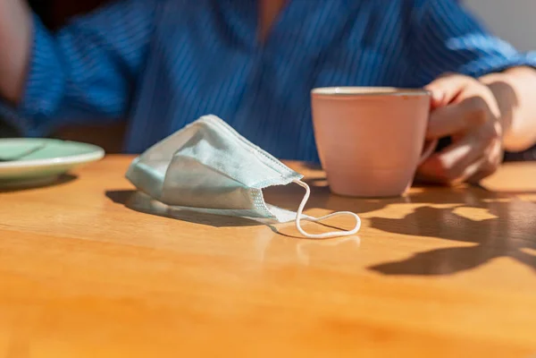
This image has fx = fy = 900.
Query: Looking at the ceramic coffee cup, how wide is it? Tell me briefly.
Result: Maybe 3.6in.
Query: Figure out the length of the coffee mug rim. Tell me briefly.
Result: About 3.6in.
Query: Please give distance of the coffee mug rim located at [366, 91] from the white face mask located at [219, 176]. Answer in a sentence.
Result: I'd say 6.2in.
Query: depth from camera for the ceramic coffee cup
Tell me briefly.
Result: 26.2in or so.
